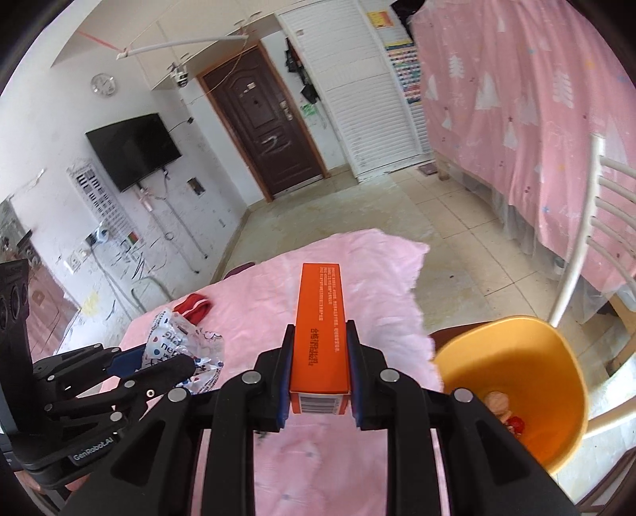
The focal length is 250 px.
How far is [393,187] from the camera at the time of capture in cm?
205.4

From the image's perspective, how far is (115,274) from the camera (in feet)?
3.42

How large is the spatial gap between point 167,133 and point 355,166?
6.263 feet

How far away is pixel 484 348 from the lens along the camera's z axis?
0.28 meters

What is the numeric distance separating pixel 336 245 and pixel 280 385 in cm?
25.6

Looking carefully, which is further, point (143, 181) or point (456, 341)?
point (143, 181)

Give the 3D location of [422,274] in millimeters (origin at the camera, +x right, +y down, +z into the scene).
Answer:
(549, 24, 1213)

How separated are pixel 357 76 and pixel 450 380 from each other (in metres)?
2.42

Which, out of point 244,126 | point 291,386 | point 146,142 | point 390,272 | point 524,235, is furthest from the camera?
point 244,126

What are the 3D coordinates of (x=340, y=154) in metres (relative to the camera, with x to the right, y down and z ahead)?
(0.267, -1.430, 2.752)

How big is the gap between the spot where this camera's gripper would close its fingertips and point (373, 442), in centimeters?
8.8

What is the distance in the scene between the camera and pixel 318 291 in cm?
13.2

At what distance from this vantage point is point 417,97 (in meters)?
1.83

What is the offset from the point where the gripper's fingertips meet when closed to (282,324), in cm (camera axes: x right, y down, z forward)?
(-4.1, 2.2, 12.9)

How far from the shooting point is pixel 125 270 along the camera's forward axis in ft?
3.70

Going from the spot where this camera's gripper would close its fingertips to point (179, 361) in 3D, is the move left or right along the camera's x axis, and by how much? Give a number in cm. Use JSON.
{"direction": "left", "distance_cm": 8.7}

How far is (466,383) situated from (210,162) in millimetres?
3021

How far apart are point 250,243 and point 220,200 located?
677mm

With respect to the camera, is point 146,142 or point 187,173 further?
point 187,173

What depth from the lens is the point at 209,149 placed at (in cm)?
251.2

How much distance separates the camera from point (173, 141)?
1744 mm

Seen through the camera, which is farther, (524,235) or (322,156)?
(322,156)

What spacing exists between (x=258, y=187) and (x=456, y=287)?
2.70m

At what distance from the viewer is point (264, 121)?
2.50m

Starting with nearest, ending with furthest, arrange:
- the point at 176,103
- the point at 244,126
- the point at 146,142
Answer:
the point at 146,142, the point at 176,103, the point at 244,126

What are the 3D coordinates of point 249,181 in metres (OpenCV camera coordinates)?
(-0.898, -1.146, 2.926)

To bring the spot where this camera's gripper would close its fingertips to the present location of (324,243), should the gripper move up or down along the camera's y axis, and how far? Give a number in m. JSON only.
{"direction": "up", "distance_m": 0.074}
